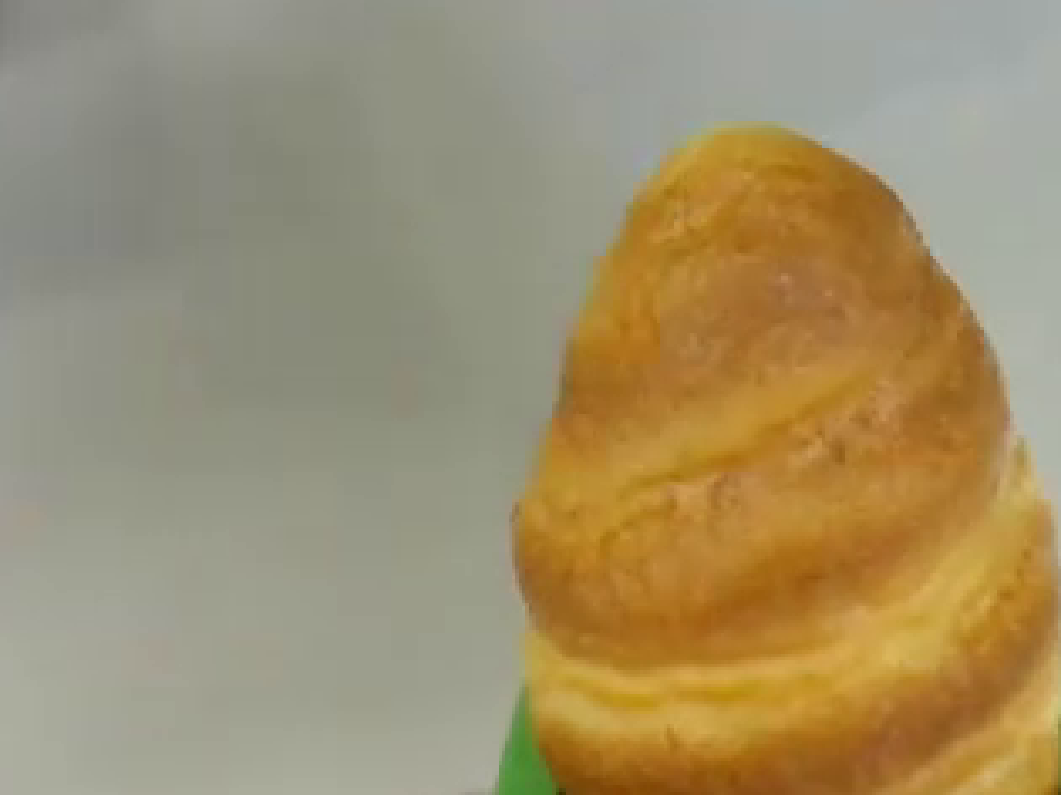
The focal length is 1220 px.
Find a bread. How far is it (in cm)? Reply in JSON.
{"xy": [786, 550], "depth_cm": 9.9}
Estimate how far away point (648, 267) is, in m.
0.101
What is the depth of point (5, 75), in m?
0.275
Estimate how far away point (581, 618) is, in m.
0.105
